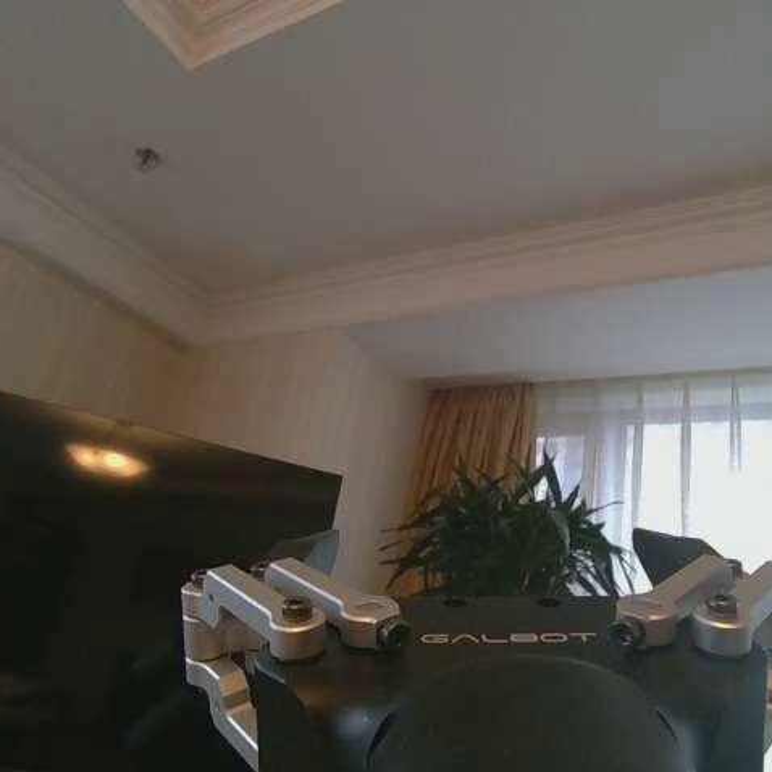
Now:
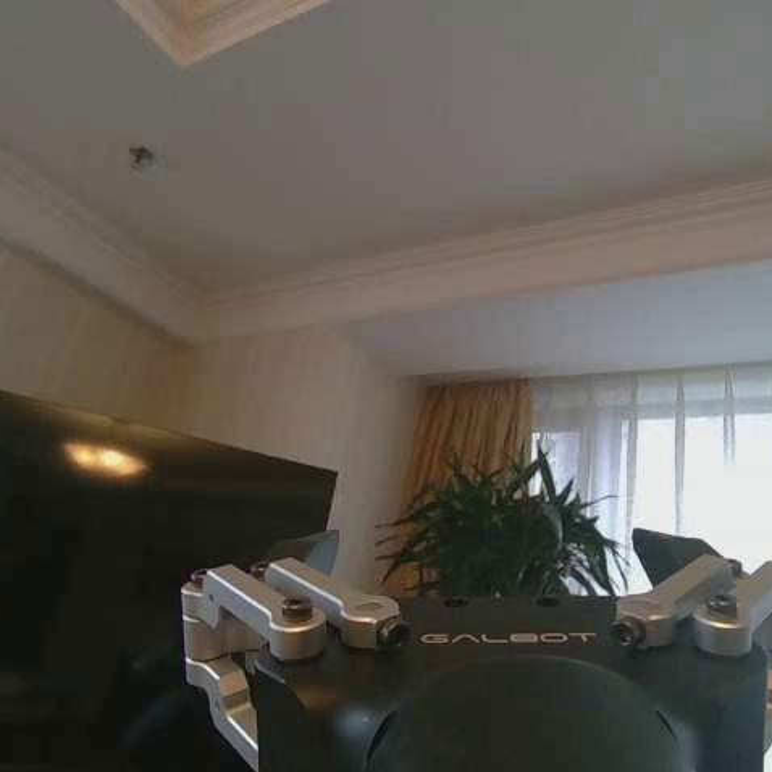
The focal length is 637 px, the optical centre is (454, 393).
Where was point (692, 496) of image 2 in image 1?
[698, 502]
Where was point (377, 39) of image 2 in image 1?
[386, 42]
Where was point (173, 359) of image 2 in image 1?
[177, 361]
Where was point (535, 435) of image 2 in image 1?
[540, 439]
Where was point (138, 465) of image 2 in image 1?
[140, 467]
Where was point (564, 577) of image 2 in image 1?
[570, 583]
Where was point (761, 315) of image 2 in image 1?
[769, 321]
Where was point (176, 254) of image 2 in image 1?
[181, 256]
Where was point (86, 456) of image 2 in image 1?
[89, 457]
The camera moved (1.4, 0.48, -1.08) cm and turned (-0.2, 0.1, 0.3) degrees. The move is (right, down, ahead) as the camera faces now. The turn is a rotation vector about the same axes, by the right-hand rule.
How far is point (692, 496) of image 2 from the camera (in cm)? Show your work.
Match in image 1: (698, 502)
Lens distortion: small
Corrected for the turn = (698, 502) rotated by (0.2, -0.1, -0.3) degrees = (697, 498)
Disparity in x = 697 - 692 = 5 px, too small to triangulate
Depth ≈ 240.2 cm
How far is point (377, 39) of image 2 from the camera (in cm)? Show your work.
Match in image 1: (386, 42)
Lens distortion: small
Corrected for the turn = (386, 42) rotated by (0.2, -0.1, -0.3) degrees = (383, 39)
Disparity in x = 383 - 377 = 6 px, too small to triangulate
Depth ≈ 151.3 cm
